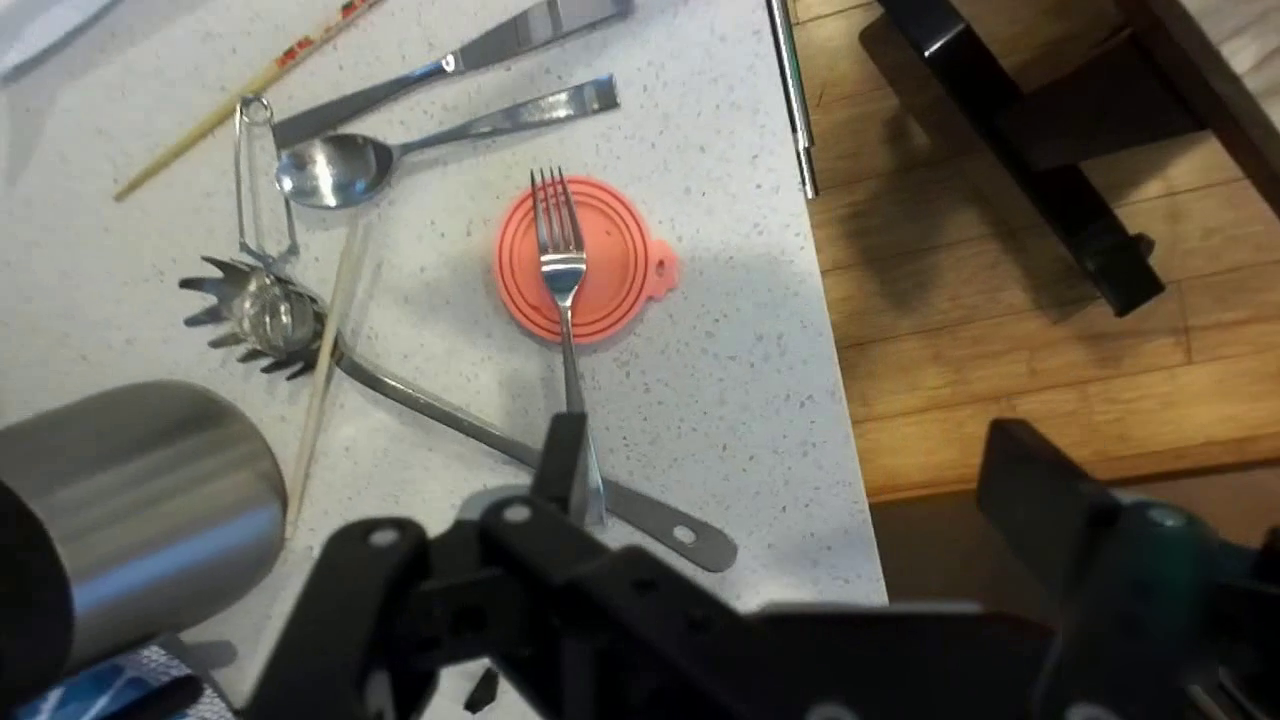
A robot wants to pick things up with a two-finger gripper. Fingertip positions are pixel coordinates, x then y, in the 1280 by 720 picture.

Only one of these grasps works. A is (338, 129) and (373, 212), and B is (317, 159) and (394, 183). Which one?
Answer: A

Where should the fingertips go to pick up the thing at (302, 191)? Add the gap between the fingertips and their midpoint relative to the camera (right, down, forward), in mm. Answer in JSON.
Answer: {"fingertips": [[329, 124], [367, 224]], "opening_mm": 59, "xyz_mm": [-171, -108, 423]}

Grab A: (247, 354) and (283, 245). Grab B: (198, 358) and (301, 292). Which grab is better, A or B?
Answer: A

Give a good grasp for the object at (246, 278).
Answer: [[233, 354], [327, 266]]

